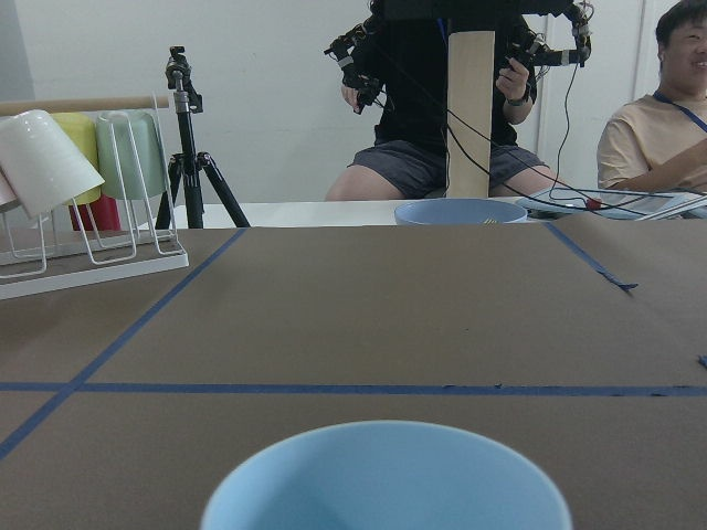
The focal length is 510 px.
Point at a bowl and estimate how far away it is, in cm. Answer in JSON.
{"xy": [443, 210], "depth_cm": 85.3}
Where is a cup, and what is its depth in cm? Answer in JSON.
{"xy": [48, 171], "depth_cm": 46.8}
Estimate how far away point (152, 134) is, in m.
0.55
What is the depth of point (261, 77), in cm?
239.2
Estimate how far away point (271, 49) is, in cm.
235.1
